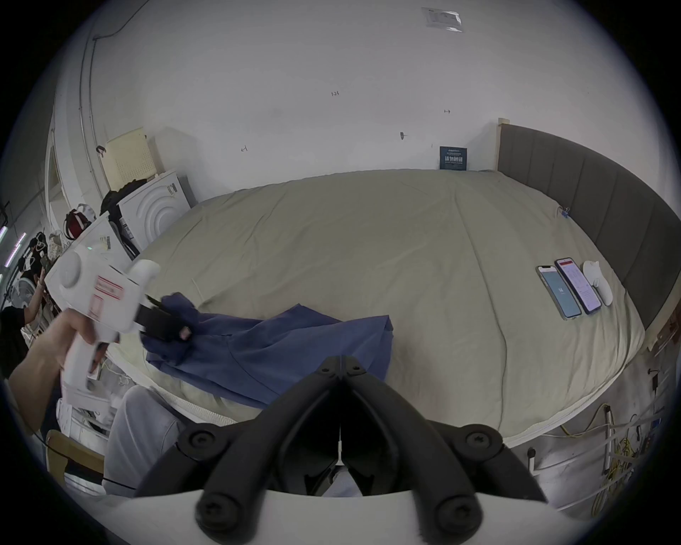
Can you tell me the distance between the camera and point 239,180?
3.982 feet

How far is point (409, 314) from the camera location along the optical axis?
302 mm

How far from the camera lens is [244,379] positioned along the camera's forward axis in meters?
0.23

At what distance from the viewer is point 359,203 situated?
0.63 meters

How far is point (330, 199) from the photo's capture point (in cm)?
69.1

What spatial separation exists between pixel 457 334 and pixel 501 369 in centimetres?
8.9

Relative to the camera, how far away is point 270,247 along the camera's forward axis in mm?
506

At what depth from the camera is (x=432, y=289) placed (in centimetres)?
33.1

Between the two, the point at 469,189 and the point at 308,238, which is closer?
the point at 308,238

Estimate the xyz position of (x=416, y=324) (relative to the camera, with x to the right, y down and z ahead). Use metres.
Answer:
(0.116, 0.079, 0.287)

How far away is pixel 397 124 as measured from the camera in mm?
890

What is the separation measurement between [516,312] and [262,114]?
1439 millimetres

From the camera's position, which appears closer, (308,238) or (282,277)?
(282,277)

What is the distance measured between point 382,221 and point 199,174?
4.977 ft

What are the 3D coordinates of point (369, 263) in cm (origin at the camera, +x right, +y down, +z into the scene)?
(5.7, -2.0, 40.5)

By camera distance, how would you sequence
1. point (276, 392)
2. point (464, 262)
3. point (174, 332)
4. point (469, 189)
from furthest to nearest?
point (469, 189) > point (464, 262) > point (174, 332) > point (276, 392)

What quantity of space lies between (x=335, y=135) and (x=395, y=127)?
34.2cm

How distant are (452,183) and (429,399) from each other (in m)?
0.79

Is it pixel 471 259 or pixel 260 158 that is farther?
pixel 260 158

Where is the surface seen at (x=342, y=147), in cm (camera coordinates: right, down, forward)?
(1.0, -72.6, 101.9)

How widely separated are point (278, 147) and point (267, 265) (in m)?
0.99

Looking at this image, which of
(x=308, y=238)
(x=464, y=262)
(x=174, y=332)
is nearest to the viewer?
(x=174, y=332)

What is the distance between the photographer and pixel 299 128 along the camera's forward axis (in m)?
0.97
